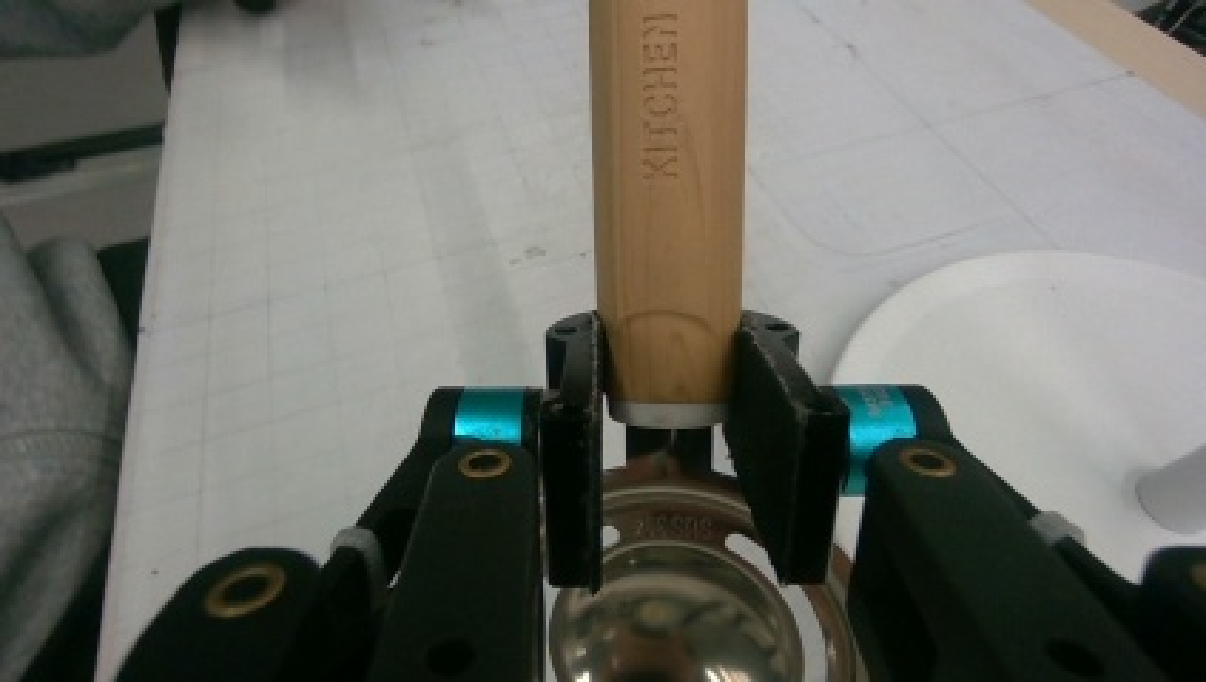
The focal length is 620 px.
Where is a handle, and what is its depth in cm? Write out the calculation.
Position in the image: (666, 44)
Opposite edges: (595, 214), (740, 214)
Apparent span = 740 - 595 = 145 px
Real span ~ 2.3 cm
Distance from the camera = focal length * real span / apparent span = 620 * 2.3 / 145 = 9.8 cm
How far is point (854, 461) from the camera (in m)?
0.076
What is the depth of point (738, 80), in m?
0.094
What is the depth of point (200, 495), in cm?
20.8
